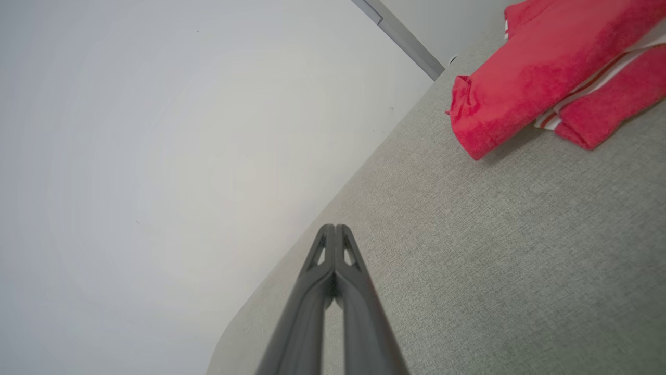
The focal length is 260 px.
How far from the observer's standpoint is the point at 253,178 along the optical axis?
637mm

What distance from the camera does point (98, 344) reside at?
2.384 ft

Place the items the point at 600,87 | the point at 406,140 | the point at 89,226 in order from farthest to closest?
the point at 89,226
the point at 406,140
the point at 600,87

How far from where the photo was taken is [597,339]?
116 mm

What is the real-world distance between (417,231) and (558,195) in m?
0.109

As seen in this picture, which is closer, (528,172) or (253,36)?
(528,172)

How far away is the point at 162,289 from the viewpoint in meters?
0.681

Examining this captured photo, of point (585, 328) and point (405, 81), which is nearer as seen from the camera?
point (585, 328)

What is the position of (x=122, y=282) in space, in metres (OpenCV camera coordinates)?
(-0.552, 0.250, 0.667)

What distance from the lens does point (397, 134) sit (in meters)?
0.391

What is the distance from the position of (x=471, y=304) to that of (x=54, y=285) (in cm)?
98.9

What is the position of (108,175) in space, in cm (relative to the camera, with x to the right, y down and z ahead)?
(-52.1, -2.8, 59.0)

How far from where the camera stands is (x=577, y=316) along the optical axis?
4.95 inches

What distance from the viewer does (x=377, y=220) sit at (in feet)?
0.975

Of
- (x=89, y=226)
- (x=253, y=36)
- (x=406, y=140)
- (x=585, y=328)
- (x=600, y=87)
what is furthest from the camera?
(x=89, y=226)

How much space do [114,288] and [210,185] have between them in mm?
399

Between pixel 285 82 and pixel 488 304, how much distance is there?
533 millimetres

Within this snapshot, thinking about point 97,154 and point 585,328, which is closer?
point 585,328

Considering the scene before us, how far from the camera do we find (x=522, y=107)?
17.0 centimetres

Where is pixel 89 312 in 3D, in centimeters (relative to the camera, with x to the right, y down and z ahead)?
(-68.3, 35.2, 69.8)

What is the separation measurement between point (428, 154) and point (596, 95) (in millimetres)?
146

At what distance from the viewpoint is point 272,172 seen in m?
0.637

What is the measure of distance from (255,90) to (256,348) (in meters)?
0.485
